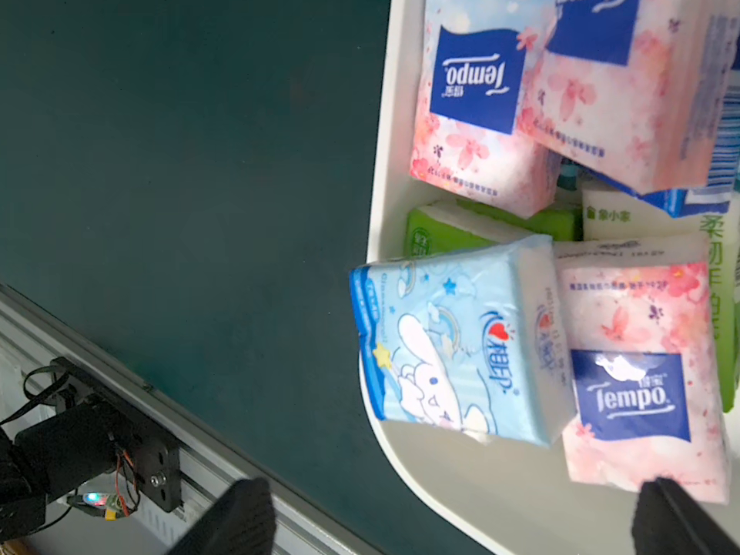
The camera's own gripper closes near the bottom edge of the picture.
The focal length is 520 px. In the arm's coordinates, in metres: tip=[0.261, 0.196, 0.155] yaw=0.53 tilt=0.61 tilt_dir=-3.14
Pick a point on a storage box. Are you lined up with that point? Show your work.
Storage box: at (485, 537)
Going straight down, the gripper lands at: (592, 353)
Gap right in the image ≈ -0.038 m
Gap up in the image ≈ -0.080 m
Image right, in the arm's axes = (cos(yaw), sin(yaw)) = (cos(0.53), sin(0.53)) = (0.863, 0.506)
Image up, in the arm's axes = (-sin(yaw), cos(yaw)) = (-0.506, 0.863)
Move = gap right × image right + gap up × image up = -0.038 × (0.863, 0.506) + (-0.080) × (-0.506, 0.863) = (0.008, -0.088) m
Target = tip + move = (0.261, 0.196) + (0.008, -0.088) = (0.269, 0.108) m
Length of the move = √(0.008² + (-0.088)²) = 0.088 m
Lined up (within 0.02 m)? 0.088 ≥ 0.02, so no
